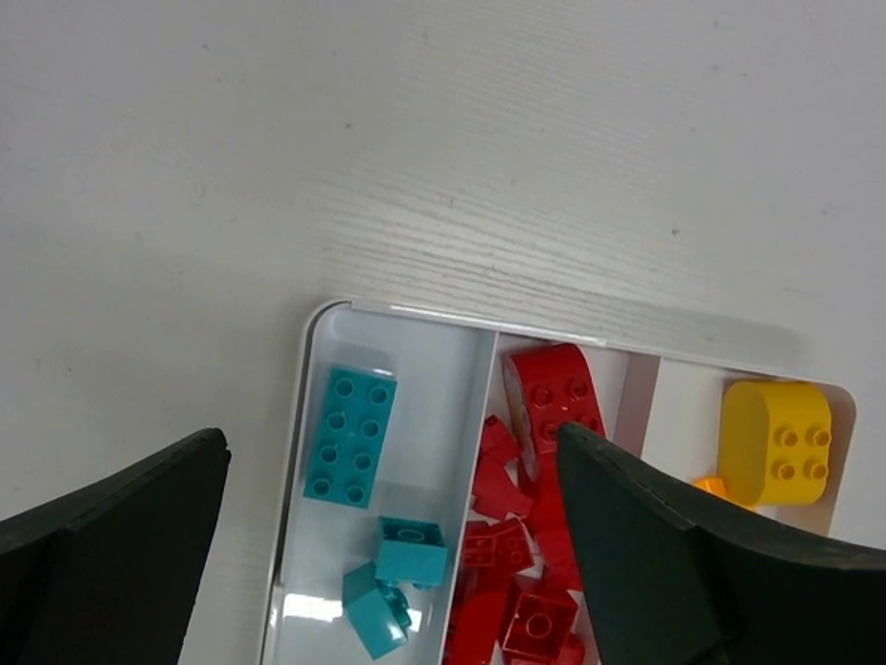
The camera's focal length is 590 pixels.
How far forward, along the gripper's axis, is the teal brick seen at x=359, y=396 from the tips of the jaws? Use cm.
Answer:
8.4
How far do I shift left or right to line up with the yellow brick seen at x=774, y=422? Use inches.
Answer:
7.0 right
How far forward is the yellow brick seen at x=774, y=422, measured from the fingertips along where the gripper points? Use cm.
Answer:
7.4
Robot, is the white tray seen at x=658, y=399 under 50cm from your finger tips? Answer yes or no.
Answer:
yes
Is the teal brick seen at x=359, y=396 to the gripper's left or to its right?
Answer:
left
